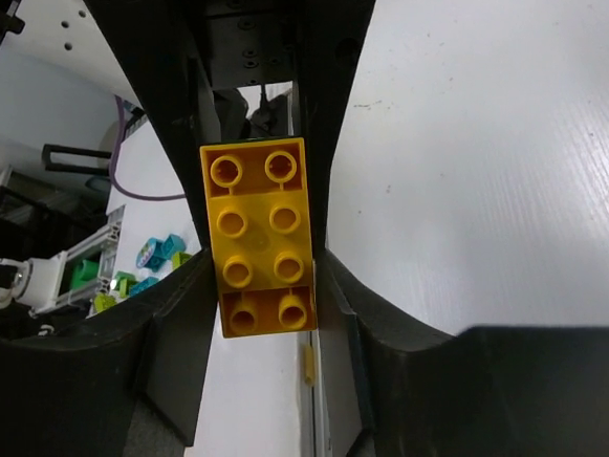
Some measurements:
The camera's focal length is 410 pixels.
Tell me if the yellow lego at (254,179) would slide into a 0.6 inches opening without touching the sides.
no
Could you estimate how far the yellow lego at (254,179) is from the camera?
5.0 inches
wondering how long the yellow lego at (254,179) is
2.4 inches
